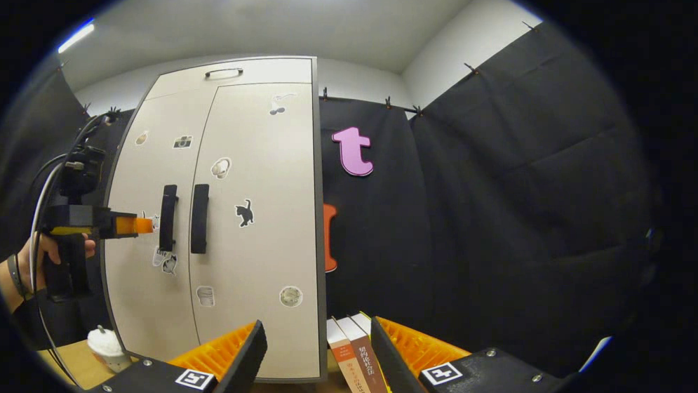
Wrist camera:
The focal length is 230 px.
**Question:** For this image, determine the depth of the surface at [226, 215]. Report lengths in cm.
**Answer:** 38.1 cm

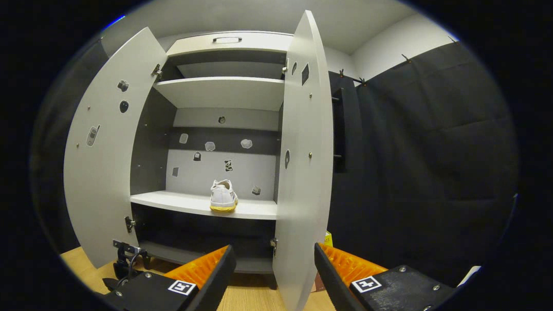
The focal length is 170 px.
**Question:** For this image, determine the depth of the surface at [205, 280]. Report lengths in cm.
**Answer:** 7.1 cm

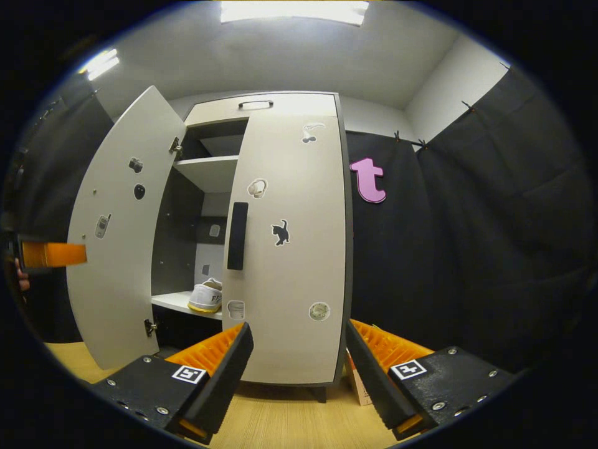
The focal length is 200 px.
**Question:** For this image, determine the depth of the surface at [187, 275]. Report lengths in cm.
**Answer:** 63.4 cm

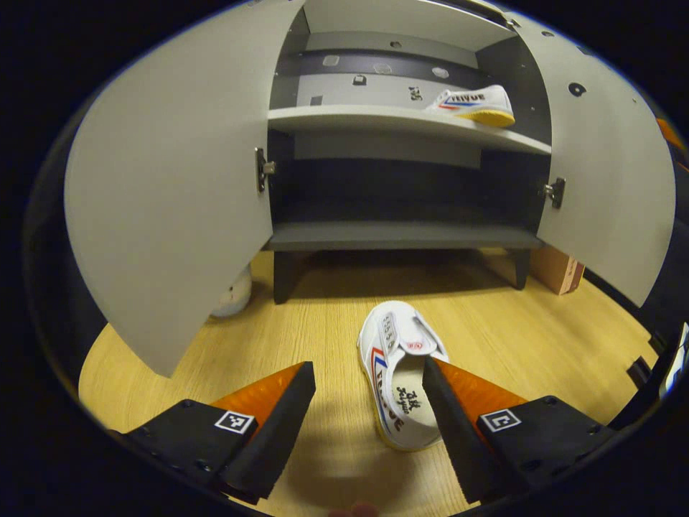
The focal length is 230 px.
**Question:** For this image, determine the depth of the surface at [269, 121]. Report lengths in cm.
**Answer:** 25.6 cm

